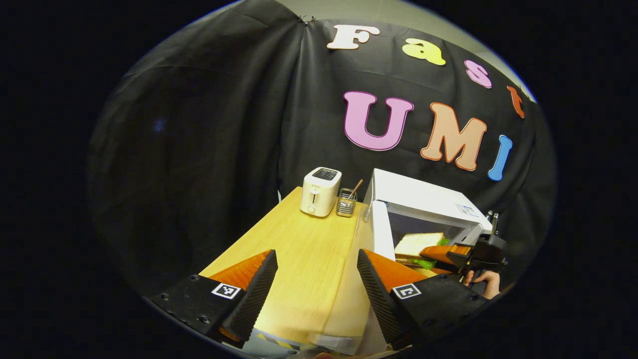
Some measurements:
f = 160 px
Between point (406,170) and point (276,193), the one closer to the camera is point (406,170).
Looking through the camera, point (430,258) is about 19.1 cm away.
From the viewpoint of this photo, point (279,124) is 74.8 cm away.
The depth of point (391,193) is 36.5 cm.
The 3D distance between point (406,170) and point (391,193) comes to 41.3 cm.
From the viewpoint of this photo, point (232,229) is 65.3 cm away.
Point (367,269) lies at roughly 10.7 cm from the camera.
